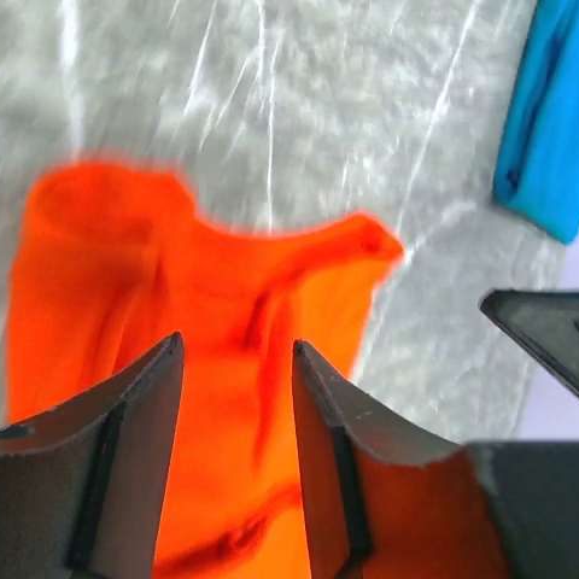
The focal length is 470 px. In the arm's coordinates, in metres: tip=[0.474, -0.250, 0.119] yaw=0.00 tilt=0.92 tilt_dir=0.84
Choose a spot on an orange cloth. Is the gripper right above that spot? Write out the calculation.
Orange cloth: at (118, 268)
Spot straight below the gripper: (119, 295)
Gap right in the image ≈ 0.001 m
Gap up in the image ≈ 0.012 m
Image right, in the arm's axes = (cos(yaw), sin(yaw)) = (cos(0.00), sin(0.00)) = (1.000, 0.000)
Image up, in the arm's axes = (-sin(yaw), cos(yaw)) = (0.000, 1.000)
Move = gap right · image right + gap up · image up = 0.001 · (1.000, 0.000) + 0.012 · (0.000, 1.000) = (0.001, 0.012) m
Goal = tip + move = (0.474, -0.250) + (0.001, 0.012) = (0.475, -0.238) m
Length of the move = √(0.001² + 0.012²) = 0.012 m
Lined up (within 0.02 m)? 0.012 < 0.02, so yes
